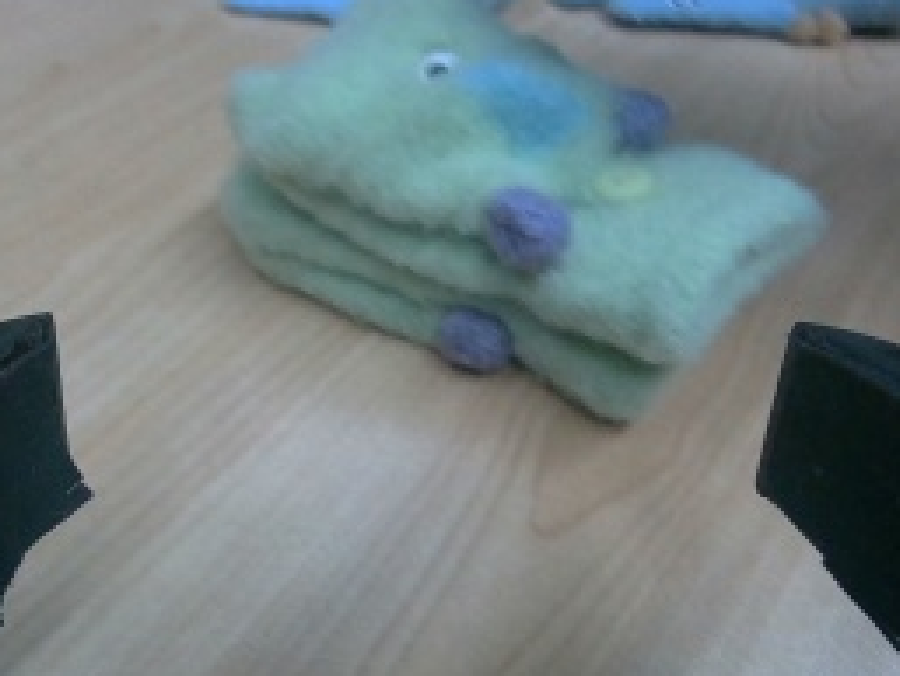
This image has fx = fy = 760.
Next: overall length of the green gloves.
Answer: About 108 mm
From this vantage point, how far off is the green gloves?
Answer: About 140 mm
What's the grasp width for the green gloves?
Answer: About 64 mm
